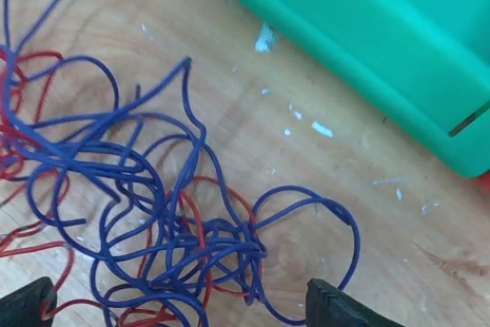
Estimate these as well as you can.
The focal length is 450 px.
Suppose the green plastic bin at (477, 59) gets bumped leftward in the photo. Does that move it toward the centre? yes
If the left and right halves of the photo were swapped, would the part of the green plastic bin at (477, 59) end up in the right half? no
